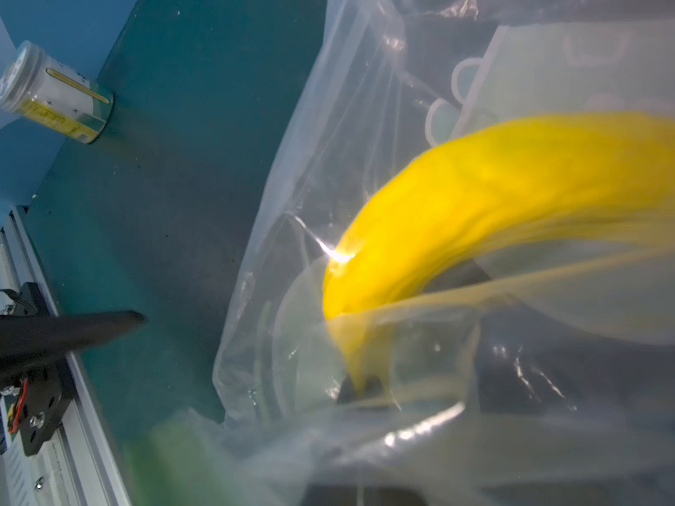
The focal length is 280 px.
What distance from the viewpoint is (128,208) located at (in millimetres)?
321

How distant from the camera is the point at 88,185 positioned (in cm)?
38.5

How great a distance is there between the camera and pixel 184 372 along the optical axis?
8.90 inches

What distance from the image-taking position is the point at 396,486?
0.059 meters

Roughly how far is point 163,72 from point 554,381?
459 millimetres

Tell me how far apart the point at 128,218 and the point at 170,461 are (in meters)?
0.227

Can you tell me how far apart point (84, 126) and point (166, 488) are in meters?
0.417

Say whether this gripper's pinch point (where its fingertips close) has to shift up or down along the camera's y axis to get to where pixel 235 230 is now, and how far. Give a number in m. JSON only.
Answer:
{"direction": "up", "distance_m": 0.064}

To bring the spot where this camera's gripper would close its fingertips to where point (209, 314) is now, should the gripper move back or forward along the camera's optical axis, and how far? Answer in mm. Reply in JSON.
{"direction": "forward", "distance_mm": 128}

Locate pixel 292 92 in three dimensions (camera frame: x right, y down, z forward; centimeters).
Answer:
(-3.5, -12.1, 22.7)

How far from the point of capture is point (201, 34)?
12.78 inches

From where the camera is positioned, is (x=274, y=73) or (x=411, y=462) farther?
(x=274, y=73)

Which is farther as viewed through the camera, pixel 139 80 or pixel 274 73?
pixel 139 80

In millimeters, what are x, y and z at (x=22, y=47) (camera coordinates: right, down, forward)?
(-366, -223, 343)

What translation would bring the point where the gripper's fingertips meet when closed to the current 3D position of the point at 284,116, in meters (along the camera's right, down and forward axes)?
(-0.047, -0.149, 0.128)

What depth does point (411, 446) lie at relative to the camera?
0.127 meters

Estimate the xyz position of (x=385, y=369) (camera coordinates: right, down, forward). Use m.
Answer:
(0.022, 0.048, 0.126)

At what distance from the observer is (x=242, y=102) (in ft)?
0.847

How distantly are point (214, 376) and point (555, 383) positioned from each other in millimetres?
203

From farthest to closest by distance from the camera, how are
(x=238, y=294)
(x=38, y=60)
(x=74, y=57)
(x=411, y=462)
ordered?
(x=74, y=57), (x=38, y=60), (x=238, y=294), (x=411, y=462)

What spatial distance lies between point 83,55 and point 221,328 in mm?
520

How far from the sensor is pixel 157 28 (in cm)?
39.0

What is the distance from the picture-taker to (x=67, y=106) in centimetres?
36.8

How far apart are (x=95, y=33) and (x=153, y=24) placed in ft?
0.432

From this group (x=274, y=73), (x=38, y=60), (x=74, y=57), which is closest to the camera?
(x=274, y=73)

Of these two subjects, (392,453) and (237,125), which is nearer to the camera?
(392,453)

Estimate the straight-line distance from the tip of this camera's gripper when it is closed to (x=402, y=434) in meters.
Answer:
0.049
